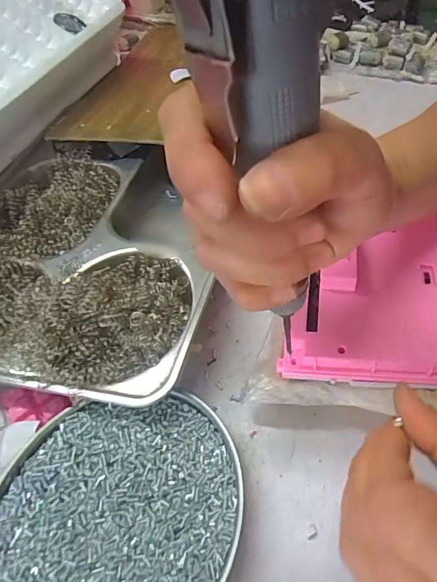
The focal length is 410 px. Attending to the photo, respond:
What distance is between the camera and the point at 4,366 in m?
0.304

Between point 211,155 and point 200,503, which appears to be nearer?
point 211,155

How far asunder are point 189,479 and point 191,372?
2.72 inches

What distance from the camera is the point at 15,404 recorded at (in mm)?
323

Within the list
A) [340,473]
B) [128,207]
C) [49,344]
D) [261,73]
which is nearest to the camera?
[261,73]

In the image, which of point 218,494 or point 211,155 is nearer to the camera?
point 211,155

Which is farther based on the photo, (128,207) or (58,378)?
(128,207)

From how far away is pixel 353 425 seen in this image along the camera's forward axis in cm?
27.5

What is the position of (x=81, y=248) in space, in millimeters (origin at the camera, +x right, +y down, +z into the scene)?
(-95, -40, 342)

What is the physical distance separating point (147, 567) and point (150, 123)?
33.2 centimetres

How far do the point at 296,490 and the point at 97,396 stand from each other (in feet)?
0.432

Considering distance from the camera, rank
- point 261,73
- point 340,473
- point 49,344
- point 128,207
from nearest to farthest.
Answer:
point 261,73 → point 340,473 → point 49,344 → point 128,207

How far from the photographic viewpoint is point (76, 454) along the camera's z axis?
287 mm

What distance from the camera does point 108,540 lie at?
268mm

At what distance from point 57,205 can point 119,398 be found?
0.186 metres

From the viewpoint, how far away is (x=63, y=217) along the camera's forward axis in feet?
1.227

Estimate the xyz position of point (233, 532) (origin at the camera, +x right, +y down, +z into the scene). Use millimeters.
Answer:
(15, 127, 254)

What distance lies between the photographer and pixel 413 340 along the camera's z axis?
0.229 metres

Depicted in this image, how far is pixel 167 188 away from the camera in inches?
16.08

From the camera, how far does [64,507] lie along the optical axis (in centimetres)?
27.7

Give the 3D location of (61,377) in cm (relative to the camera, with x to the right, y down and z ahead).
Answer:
(-8.5, 4.5, 28.9)

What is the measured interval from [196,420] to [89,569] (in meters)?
0.083

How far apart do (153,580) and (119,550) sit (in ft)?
0.080
